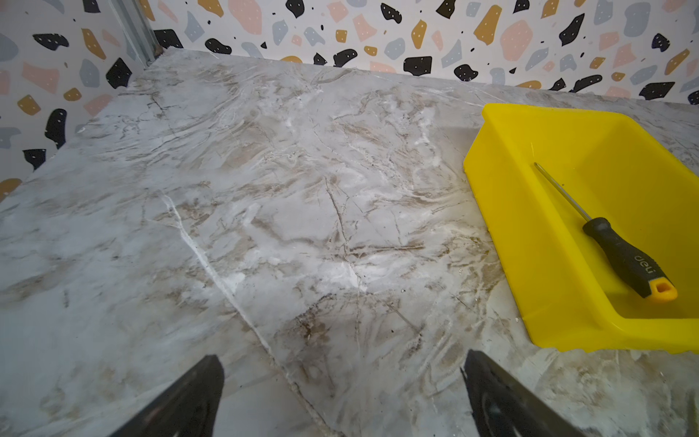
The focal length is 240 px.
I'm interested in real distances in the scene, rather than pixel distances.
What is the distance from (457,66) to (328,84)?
0.271 meters

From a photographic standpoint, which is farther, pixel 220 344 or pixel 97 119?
pixel 97 119

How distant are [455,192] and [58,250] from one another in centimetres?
40.8

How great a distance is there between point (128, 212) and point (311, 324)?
0.220m

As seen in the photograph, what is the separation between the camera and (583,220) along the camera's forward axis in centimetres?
28.8

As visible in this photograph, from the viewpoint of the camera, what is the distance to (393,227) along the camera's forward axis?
264 millimetres

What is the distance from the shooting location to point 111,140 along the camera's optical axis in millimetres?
308

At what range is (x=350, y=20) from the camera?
0.437 metres

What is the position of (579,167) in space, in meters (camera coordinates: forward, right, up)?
(0.328, 0.312, 0.075)

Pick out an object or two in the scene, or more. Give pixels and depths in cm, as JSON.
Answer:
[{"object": "screwdriver", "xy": [620, 253], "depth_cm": 24.5}]

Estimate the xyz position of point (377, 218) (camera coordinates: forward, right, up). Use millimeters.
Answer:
(269, 35, 9)

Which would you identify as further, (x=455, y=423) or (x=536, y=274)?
(x=536, y=274)

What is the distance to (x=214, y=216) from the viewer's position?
256 millimetres

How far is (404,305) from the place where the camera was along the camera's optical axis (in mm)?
217

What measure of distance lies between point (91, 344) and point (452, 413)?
27.2cm

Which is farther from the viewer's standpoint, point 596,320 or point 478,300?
point 478,300

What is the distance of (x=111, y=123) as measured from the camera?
32.5 centimetres

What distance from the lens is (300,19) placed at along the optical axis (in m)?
0.436
